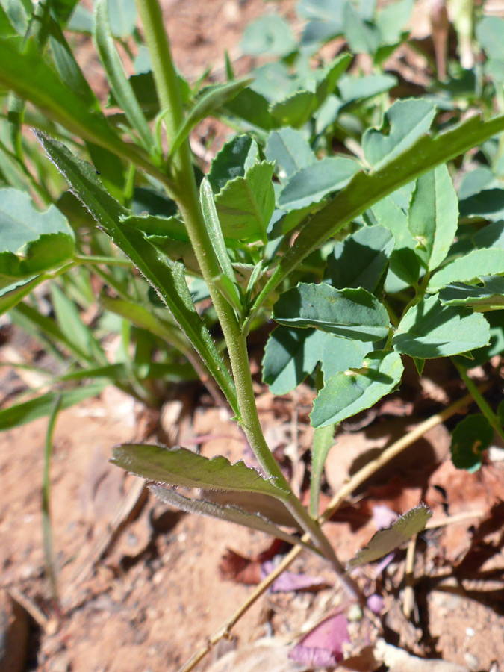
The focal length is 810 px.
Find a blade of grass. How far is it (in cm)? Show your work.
Location: (48, 509)
Edges: (57, 396), (58, 611)
Span in pixels = sqrt((58 - 57)^2 + (611 - 396)^2) = 215 px
Actual span ≈ 5.0 cm
Depth = focal length * actual span / span in pixels = 810 * 5.0 / 215 = 18.8 cm
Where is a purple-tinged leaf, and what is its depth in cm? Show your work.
Location: (292, 580)
Edges: (261, 574), (326, 587)
Span in pixels = sqrt((326 - 261)^2 + (587 - 574)^2) = 66 px
Actual span ≈ 1.5 cm
Depth = focal length * actual span / span in pixels = 810 * 1.5 / 66 = 18.4 cm
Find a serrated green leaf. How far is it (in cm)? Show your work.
Location: (142, 259)
Edges: (41, 134), (238, 414)
Span in pixels = sqrt((238 - 41)^2 + (414 - 134)^2) = 342 px
Actual span ≈ 5.6 cm
Depth = focal length * actual span / span in pixels = 810 * 5.6 / 342 = 13.3 cm
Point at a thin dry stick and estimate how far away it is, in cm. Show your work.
Location: (409, 579)
Edges: (408, 618), (414, 534)
Span in pixels = sqrt((414 - 408)^2 + (618 - 534)^2) = 84 px
Actual span ≈ 1.8 cm
Depth = focal length * actual span / span in pixels = 810 * 1.8 / 84 = 17.4 cm
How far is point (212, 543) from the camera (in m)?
0.193
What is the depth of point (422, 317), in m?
0.135
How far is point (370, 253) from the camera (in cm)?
14.3
